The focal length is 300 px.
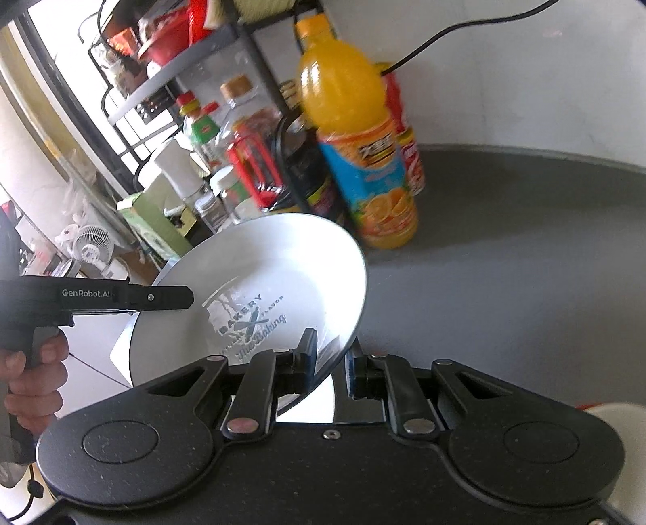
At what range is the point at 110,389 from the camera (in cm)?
119.0

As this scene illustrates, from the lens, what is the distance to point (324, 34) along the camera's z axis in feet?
0.699

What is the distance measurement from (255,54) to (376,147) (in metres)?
0.153

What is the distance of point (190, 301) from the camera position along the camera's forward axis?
201mm

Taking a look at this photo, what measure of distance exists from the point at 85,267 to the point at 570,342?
1679mm

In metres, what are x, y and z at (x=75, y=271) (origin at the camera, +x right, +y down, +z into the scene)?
(-1.236, 0.019, 1.050)

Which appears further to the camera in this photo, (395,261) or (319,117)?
(395,261)

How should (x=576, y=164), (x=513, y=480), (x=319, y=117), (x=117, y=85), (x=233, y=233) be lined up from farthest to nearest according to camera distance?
(x=117, y=85)
(x=576, y=164)
(x=319, y=117)
(x=233, y=233)
(x=513, y=480)

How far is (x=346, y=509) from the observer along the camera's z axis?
36 mm

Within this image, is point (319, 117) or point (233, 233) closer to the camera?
point (233, 233)

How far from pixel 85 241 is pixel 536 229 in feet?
5.254

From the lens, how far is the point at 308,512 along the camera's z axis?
35 millimetres

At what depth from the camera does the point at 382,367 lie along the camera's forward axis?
9.2 cm

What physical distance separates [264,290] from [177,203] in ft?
1.558

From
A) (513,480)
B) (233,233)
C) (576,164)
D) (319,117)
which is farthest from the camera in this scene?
(576,164)

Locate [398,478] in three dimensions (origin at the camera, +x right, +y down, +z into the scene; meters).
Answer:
(0.012, 0.037, 0.042)

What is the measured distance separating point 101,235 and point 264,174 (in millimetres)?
1276

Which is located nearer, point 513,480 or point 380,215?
point 513,480

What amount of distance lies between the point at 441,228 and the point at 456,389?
345mm

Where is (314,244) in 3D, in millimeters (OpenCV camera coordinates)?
(-12, -15, 196)

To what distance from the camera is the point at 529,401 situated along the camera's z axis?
0.189 feet

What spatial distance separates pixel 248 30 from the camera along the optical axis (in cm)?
20.8

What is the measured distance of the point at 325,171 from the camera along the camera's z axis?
0.362 metres
